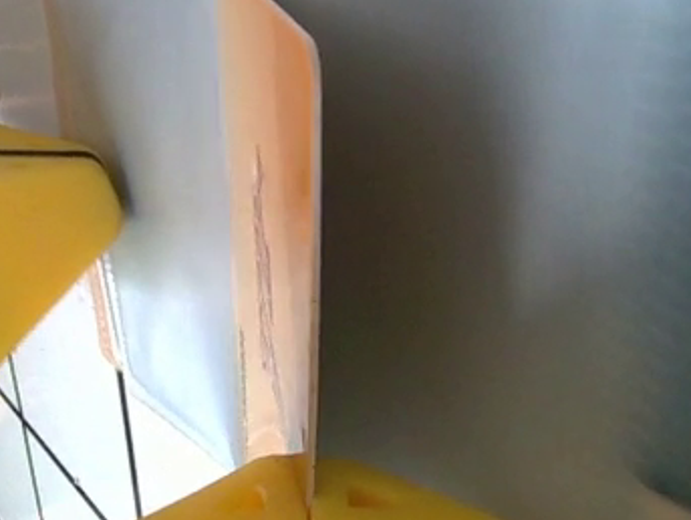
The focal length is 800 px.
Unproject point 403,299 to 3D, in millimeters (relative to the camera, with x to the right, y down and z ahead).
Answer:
(7, 5, 99)

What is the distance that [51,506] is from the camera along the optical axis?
29.9cm

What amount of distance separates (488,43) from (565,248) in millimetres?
22

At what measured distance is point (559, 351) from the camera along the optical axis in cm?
8.4

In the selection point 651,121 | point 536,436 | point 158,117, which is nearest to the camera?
point 651,121

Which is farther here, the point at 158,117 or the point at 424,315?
the point at 158,117

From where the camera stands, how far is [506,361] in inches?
3.53

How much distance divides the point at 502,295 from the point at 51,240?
8.6cm

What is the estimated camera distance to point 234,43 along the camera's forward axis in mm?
105

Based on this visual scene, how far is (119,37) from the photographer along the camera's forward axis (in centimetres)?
13.4

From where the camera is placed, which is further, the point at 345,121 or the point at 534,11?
the point at 345,121

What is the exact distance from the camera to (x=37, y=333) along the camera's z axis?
0.827 ft

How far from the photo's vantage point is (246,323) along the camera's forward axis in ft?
0.41

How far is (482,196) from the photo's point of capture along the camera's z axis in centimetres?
8.5

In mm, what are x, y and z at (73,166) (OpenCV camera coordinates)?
(-50, -17, 142)

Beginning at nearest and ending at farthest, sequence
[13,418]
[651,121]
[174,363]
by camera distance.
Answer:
[651,121]
[174,363]
[13,418]

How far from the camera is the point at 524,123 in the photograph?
7.8cm

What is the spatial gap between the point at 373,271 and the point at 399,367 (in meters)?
0.01

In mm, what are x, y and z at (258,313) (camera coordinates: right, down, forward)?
(-12, 7, 114)

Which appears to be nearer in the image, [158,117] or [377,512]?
[377,512]

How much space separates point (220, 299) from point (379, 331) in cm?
3.9
